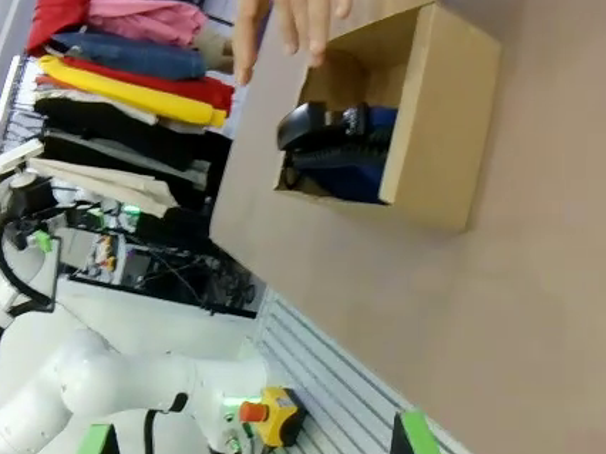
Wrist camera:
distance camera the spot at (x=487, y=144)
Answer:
~43.2 centimeters
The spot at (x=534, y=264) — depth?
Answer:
~36.0 centimeters
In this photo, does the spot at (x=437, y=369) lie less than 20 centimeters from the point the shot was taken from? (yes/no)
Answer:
no
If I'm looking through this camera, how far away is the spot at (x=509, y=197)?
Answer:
~39.6 centimeters
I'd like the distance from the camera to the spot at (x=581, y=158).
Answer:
~33.9 centimeters
